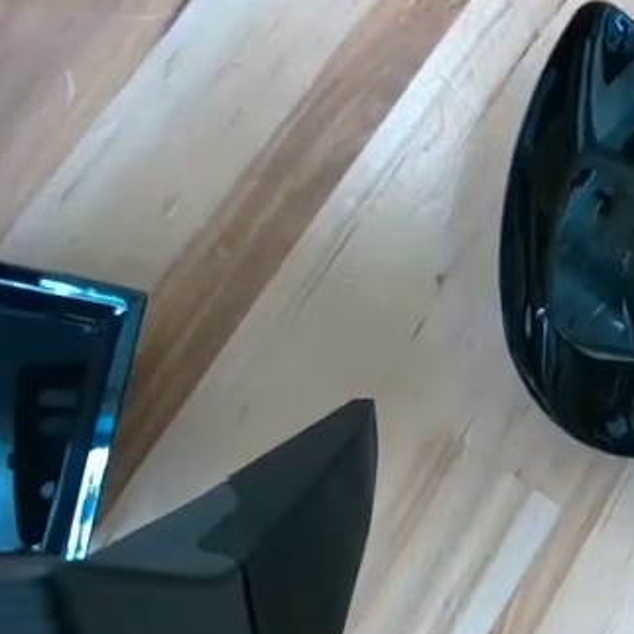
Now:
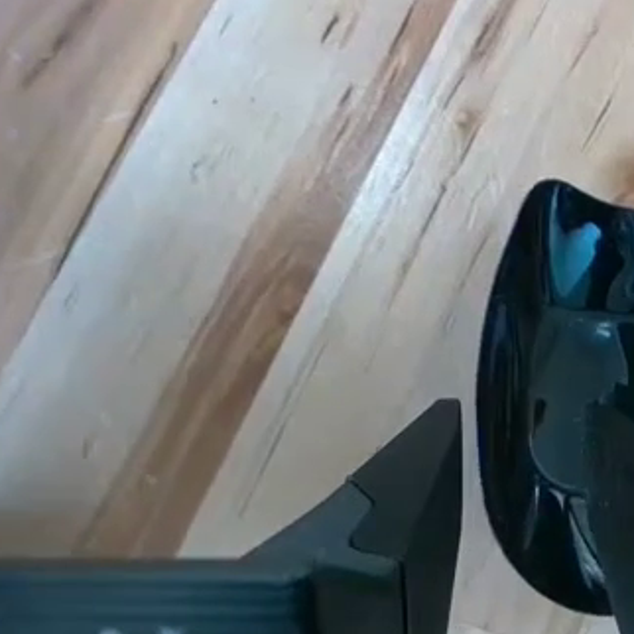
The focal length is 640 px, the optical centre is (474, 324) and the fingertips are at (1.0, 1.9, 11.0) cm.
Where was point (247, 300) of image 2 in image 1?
[336, 100]
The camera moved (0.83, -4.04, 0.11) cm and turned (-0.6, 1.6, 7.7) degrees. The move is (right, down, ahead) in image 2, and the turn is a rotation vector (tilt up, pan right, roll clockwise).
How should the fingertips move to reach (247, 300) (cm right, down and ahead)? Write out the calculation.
Match in image 1: (336, 100)
Lens distortion: small
Corrected for the turn = (336, 100) rotated by (0.6, -1.6, -7.7) degrees = (287, 113)
Shift in y = 113 - 300 = -187 px
Pixels from centre = 113 - 324 = -211 px
Depth = (focal length × move down - pixels from centre × move ahead) / shift = (640 × (-4.04) - (-211) × 0.11) / (-187) = (-2585.6 - (-23.21)) / (-187) = -2562.39 / (-187) = 13.7 cm
Right of the camera = (x - centre x) × depth / focal length = (247 - 474) × 13.7 / 640 = -4.9 cm
Down from the camera = (y - centre y) × depth / focal length = (300 - 324) × 13.7 / 640 = -0.5 cm
From the fingertips = (right, down, depth) - fingertips = (-4.9, -0.5, 13.7) - (1.0, 1.9, 11.0) = (-5.9, -2.4, 2.7) cm
Between the fingers? no
